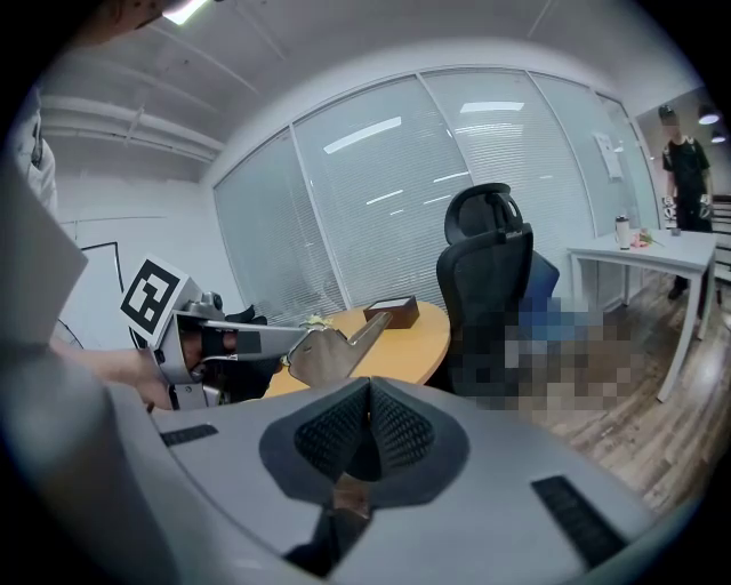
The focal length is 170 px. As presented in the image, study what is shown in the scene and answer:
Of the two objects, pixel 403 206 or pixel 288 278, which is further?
pixel 288 278

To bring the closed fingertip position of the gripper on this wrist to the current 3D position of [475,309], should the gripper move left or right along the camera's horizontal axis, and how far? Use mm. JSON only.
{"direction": "right", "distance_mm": 358}

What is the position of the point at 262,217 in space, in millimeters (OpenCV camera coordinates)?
(-931, -643, 1283)

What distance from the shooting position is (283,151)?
111.0 centimetres

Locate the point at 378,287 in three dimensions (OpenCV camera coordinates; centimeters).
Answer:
(6.3, -3.2, 121.4)

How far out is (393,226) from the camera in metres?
1.098

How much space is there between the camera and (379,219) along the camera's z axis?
3.628 ft

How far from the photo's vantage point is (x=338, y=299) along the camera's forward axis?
131.3 cm

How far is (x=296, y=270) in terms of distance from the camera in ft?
4.352

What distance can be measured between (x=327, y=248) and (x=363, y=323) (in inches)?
25.95

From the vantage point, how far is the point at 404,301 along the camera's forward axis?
2.250ft

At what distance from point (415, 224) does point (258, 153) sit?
60.49 inches

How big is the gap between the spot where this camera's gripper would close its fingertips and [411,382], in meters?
0.314

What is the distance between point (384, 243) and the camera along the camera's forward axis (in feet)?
3.732

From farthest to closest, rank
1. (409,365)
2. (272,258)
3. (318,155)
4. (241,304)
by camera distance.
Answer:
(241,304), (272,258), (318,155), (409,365)

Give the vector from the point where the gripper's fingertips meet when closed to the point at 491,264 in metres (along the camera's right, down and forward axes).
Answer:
(0.402, -0.142, 0.382)

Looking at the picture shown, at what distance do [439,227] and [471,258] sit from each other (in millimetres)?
701

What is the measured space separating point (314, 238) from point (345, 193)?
0.396 meters

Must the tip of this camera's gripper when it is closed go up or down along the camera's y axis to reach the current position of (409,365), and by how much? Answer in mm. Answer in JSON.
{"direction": "down", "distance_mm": 140}

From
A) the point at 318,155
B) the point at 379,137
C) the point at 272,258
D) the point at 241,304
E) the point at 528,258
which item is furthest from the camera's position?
the point at 241,304

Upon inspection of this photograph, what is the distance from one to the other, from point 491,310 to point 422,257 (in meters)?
0.615

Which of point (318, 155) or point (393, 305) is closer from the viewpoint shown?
point (393, 305)

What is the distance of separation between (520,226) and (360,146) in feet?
3.764

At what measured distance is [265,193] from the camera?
4.024ft

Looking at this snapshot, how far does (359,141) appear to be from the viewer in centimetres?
99.3

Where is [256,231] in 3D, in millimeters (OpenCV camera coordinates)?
(-1004, -537, 1322)
